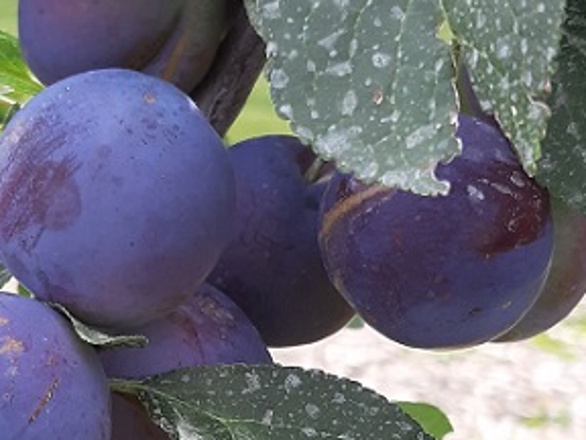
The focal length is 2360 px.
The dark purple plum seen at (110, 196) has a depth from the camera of 0.364 m.
